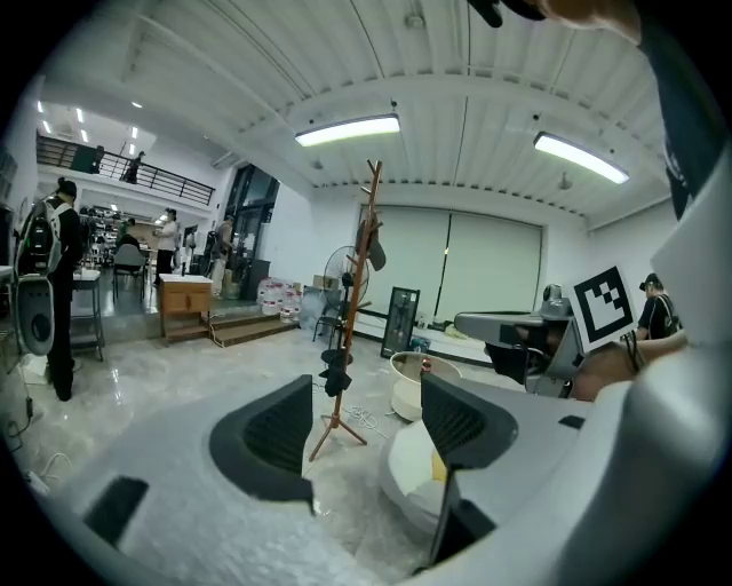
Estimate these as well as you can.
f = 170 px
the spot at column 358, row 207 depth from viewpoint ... 10.7 ft
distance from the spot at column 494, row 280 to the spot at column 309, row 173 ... 13.0 ft
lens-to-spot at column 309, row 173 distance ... 9.5 ft
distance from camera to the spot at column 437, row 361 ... 5.0 ft
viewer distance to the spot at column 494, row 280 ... 8.4 ft
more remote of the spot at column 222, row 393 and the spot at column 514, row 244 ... the spot at column 514, row 244
